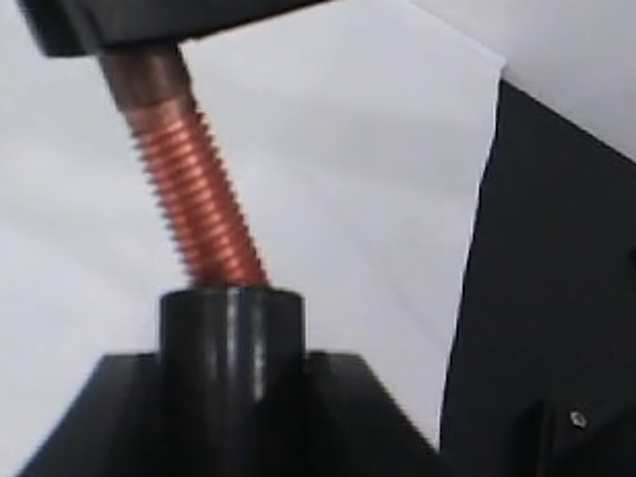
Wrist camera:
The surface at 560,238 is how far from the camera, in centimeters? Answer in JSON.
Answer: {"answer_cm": 62}
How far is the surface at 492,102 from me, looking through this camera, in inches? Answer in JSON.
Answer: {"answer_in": 27}
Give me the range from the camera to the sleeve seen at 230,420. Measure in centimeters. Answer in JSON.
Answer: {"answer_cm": 11}
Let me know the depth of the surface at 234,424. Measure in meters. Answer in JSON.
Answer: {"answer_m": 0.11}
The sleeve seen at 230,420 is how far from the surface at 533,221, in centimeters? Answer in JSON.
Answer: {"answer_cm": 53}
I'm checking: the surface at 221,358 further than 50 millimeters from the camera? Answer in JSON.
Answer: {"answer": true}
